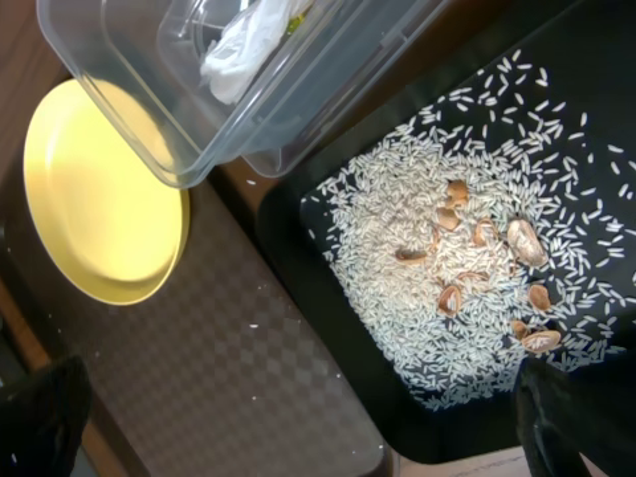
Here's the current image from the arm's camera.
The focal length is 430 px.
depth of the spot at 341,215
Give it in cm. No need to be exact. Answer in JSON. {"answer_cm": 28}
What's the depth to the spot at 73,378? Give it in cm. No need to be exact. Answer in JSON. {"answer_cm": 9}
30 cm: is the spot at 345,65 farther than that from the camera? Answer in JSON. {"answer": false}
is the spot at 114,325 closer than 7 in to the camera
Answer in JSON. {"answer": false}
